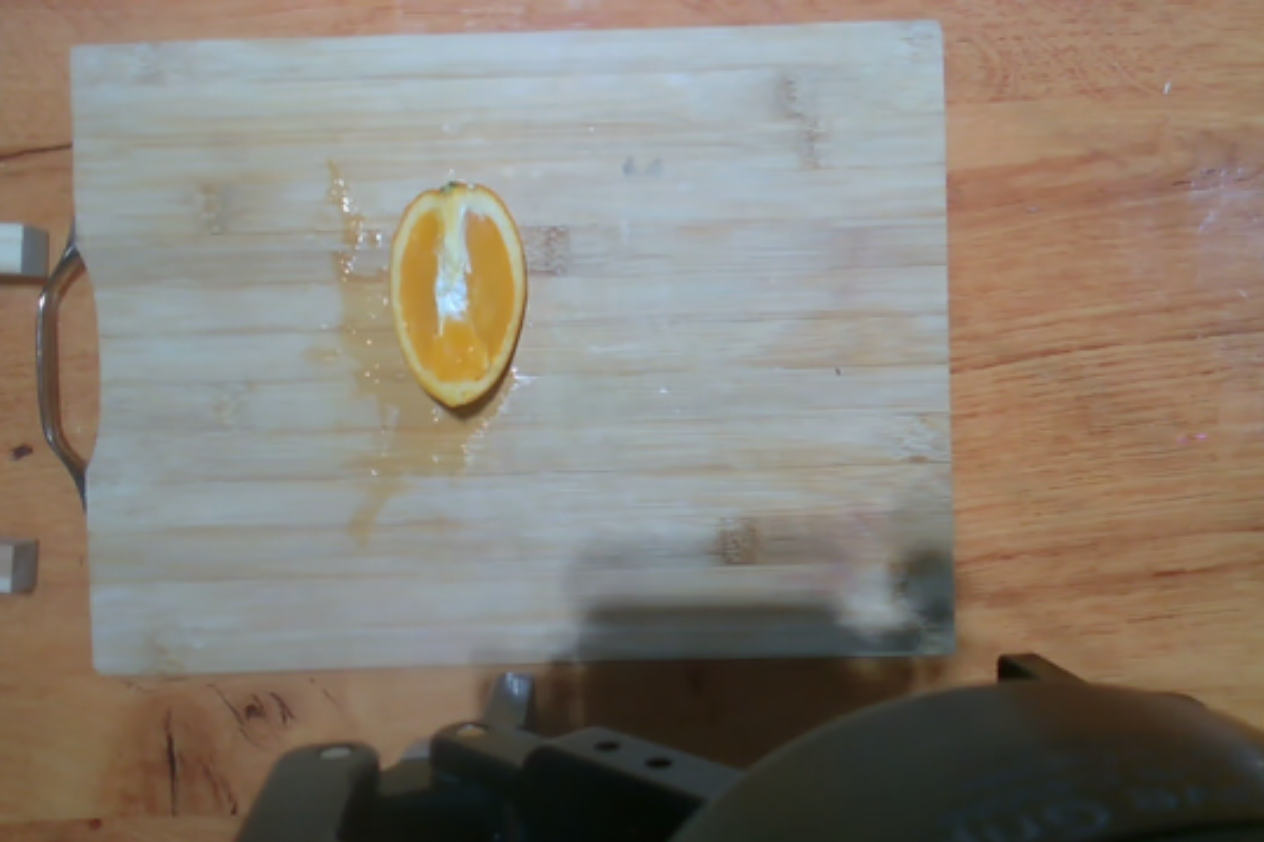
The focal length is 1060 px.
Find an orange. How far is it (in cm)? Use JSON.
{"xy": [457, 274], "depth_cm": 37.4}
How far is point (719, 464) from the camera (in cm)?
40.9
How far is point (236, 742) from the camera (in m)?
0.429
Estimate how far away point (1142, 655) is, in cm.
42.3
